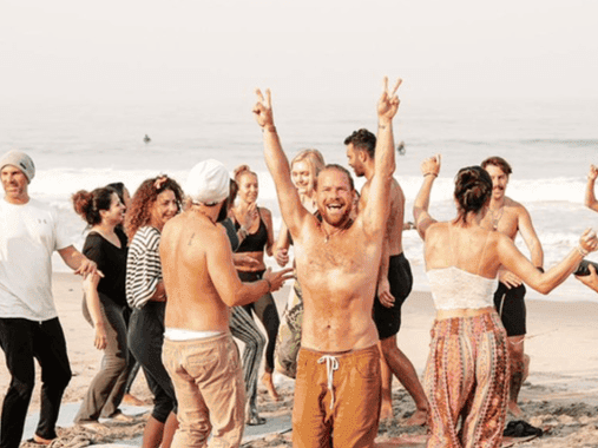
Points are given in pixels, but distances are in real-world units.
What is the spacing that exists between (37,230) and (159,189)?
111cm

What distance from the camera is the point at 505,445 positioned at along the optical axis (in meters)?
7.82

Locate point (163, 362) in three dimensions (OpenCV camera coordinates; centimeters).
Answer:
(-74, 76, 611)

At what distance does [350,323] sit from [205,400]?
2.90 feet

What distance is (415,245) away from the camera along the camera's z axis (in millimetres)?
19435

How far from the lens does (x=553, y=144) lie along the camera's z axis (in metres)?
42.3

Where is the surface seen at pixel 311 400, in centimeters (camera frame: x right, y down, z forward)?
(7, 91, 573)

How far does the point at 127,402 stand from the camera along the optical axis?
933cm

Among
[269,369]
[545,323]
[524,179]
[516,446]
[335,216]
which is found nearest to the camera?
[335,216]

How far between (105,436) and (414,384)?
89.9 inches

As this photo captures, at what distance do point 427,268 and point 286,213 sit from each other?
2.88 ft

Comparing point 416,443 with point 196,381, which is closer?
point 196,381

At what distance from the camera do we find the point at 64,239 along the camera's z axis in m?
7.57

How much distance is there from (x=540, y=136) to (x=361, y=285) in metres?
40.9

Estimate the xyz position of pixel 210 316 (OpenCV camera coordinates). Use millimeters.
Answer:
(-459, 481, 5806)

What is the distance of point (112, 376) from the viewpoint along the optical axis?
846 centimetres

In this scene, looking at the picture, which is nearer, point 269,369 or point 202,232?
point 202,232

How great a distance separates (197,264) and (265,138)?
2.46 ft

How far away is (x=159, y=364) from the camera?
6567 mm

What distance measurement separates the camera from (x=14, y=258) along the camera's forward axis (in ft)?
24.1

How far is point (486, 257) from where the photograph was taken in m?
5.75

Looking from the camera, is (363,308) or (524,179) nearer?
(363,308)

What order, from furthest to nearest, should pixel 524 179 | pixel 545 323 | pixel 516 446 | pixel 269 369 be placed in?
pixel 524 179 → pixel 545 323 → pixel 269 369 → pixel 516 446
